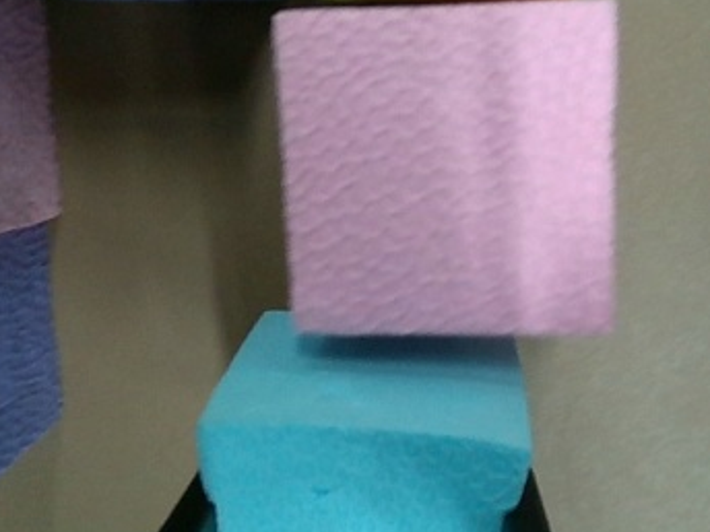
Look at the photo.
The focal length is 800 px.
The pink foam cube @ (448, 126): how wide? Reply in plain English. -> Best guess: 5.8 cm.
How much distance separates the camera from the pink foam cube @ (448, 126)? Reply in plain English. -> 14.0 cm from the camera.
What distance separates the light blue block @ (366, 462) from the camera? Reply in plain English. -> Looks like 13.1 cm.
